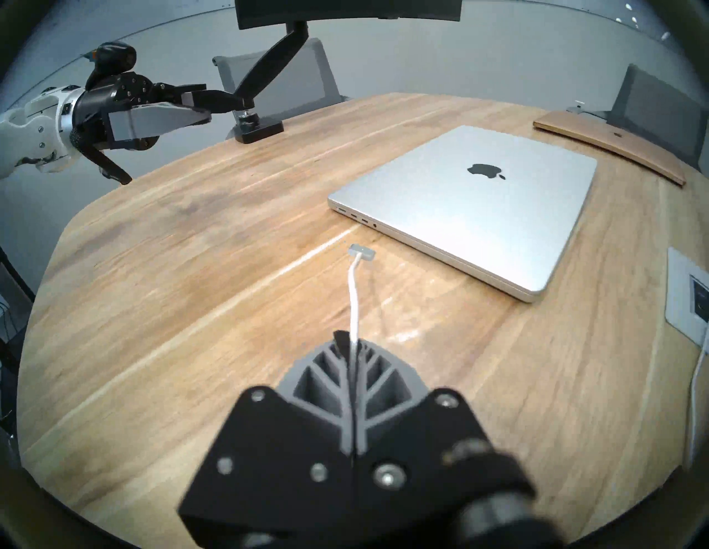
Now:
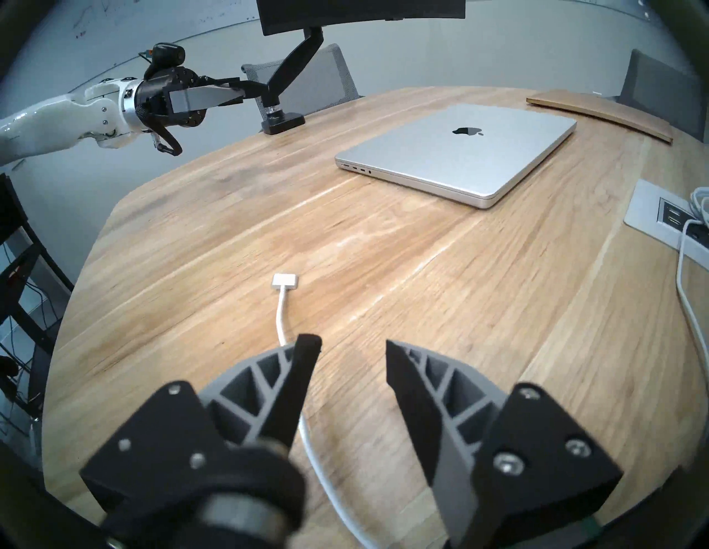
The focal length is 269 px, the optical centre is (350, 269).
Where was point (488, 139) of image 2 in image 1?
[512, 186]
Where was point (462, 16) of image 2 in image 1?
[457, 18]
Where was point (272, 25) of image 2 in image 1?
[249, 18]
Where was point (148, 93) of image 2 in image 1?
[89, 107]
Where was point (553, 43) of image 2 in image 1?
[539, 50]
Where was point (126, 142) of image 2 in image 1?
[67, 165]
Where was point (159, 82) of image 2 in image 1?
[102, 93]
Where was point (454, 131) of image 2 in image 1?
[470, 169]
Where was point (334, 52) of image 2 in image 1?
[315, 47]
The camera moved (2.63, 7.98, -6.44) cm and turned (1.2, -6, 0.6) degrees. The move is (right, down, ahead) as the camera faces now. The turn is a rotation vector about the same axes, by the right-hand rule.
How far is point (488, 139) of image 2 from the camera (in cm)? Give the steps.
Match in image 1: (512, 186)
Lens distortion: too large to triangulate
Depth by eye ≈ 31.7 cm
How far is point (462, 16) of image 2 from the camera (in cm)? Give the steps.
Match in image 1: (457, 18)
Lens distortion: too large to triangulate
Depth by eye ≈ 76.5 cm
